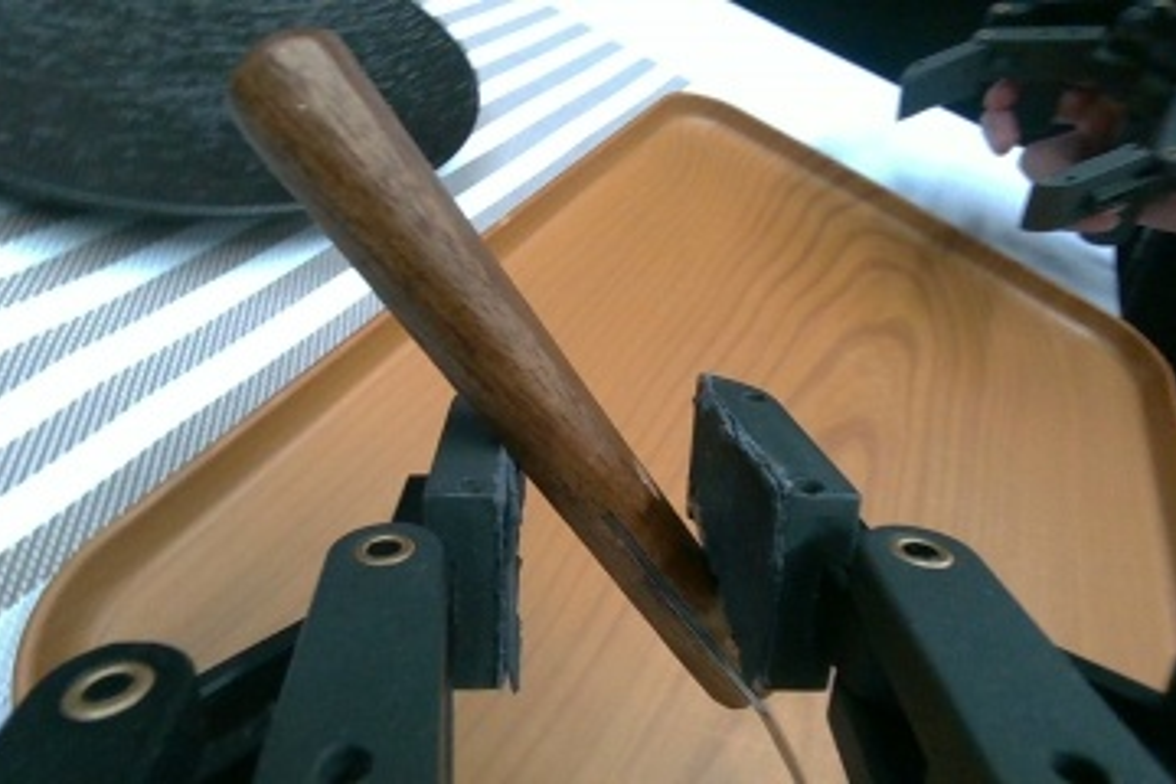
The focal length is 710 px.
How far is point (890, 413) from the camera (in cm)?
25.7
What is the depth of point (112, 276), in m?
0.202
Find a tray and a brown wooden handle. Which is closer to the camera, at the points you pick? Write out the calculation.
Tray: at (707, 253), depth: about 29.1 cm
Brown wooden handle: at (318, 122), depth: about 6.8 cm
Compare the depths: 6.8 < 29.1
Closer: brown wooden handle
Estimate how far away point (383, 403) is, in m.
0.195
